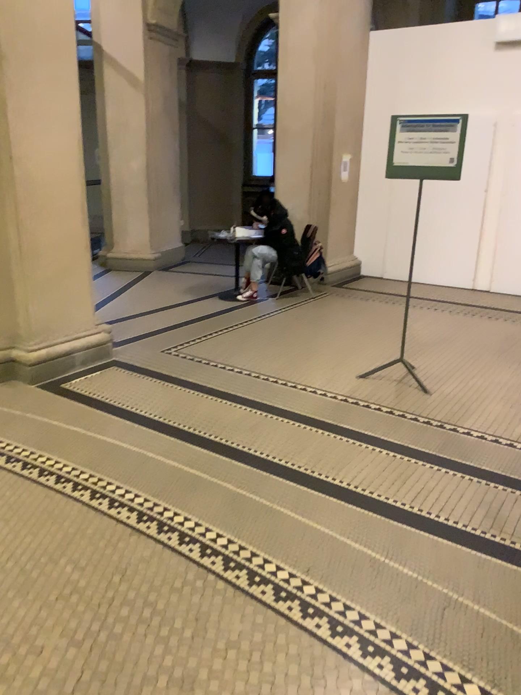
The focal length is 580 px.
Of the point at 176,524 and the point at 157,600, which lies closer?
the point at 157,600

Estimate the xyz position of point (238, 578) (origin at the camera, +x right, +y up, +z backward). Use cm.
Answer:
(-8, -90, -217)

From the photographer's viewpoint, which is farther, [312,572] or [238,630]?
[312,572]

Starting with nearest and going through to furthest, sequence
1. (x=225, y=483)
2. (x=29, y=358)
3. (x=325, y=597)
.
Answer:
(x=325, y=597) → (x=225, y=483) → (x=29, y=358)

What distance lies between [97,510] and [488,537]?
5.59ft

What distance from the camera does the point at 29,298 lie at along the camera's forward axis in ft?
13.1

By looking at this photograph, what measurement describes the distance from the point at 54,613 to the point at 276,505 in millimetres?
1052

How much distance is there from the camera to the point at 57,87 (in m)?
3.79

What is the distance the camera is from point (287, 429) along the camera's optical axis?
342 cm

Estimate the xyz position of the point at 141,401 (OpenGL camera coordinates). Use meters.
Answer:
(-0.77, -0.40, -3.73)

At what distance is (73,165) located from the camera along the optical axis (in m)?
4.04

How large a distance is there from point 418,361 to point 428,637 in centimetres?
292

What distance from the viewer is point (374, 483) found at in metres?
2.86

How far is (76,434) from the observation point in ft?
10.8

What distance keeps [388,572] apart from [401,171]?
8.69 feet

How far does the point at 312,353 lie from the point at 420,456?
174cm

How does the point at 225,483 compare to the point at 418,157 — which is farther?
the point at 418,157

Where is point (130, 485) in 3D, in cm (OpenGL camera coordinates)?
(-62, -70, -278)

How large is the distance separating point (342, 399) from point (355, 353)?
38.7 inches

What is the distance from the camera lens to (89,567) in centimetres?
222

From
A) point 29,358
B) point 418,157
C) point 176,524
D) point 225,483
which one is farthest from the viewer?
point 29,358

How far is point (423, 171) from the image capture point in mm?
3775

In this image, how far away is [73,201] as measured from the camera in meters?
4.09
